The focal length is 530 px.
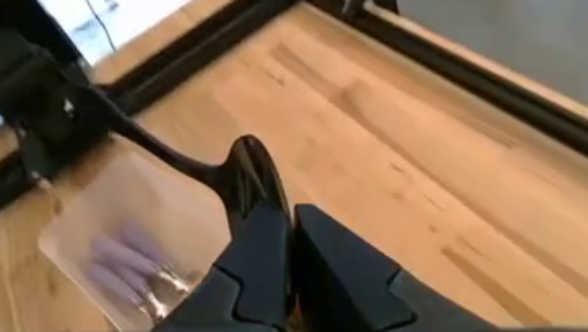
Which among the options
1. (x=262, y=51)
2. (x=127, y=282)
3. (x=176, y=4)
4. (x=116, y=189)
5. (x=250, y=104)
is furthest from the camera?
(x=176, y=4)

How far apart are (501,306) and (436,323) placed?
0.363 metres

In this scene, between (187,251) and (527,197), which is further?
(187,251)

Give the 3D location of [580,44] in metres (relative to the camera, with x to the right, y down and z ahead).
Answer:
(0.881, -0.377, 1.675)

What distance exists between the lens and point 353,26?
64.7 centimetres

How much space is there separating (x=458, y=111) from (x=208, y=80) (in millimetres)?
317

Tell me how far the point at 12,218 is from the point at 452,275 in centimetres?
50.8

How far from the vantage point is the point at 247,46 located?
2.275 feet

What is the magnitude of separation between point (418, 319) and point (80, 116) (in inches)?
25.63

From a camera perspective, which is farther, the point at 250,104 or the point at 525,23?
the point at 525,23

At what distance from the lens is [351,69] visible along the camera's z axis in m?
0.599

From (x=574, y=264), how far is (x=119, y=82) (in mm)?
568

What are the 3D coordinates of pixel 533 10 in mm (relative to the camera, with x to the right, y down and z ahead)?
(811, -531, 1827)

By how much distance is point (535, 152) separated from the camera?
462 millimetres

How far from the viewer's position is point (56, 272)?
544mm

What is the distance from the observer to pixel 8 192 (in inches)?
25.06

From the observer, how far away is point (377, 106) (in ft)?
1.809

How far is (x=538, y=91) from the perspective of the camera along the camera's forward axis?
48.2 cm

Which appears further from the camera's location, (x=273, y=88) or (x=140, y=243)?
(x=273, y=88)

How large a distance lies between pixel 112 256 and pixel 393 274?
0.487m

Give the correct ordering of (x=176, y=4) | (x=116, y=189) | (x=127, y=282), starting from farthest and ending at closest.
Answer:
(x=176, y=4), (x=116, y=189), (x=127, y=282)

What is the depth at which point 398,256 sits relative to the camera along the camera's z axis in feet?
1.444

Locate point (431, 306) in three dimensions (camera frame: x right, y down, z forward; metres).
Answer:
(0.017, 0.017, 0.067)
